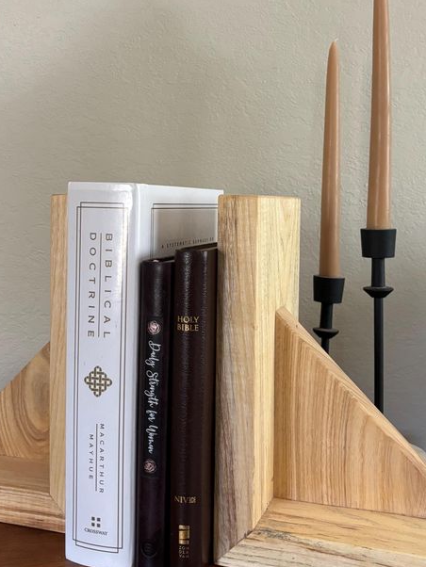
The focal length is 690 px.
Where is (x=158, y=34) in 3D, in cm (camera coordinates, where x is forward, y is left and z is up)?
(89, 7, 33)

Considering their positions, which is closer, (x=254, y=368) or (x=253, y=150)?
(x=254, y=368)

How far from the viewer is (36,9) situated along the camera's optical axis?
34.8 inches

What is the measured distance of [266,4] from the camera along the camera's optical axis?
0.87 metres

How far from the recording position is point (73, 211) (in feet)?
1.68

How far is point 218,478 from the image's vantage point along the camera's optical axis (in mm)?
531

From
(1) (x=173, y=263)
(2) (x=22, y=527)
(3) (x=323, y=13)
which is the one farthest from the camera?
(3) (x=323, y=13)

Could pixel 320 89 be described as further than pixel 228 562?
Yes

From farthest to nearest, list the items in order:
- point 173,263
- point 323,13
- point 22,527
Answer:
point 323,13, point 22,527, point 173,263

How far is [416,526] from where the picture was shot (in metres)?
0.52

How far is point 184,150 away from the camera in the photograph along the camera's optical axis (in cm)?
90

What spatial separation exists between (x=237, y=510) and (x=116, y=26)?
2.09ft

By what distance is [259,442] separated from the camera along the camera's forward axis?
1.73ft

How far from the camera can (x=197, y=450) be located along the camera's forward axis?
1.68 ft

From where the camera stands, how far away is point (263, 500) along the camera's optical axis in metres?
0.54

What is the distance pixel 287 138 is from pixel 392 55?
169 millimetres

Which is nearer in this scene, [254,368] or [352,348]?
[254,368]

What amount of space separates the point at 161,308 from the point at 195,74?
19.0 inches

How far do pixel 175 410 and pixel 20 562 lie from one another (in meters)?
0.17

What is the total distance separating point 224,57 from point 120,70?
0.14m

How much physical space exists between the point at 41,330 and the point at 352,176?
0.46 meters

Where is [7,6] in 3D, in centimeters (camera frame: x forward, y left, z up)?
(89, 27, 36)

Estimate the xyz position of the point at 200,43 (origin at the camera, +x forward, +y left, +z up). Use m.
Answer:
(0.89, 0.02, 0.31)
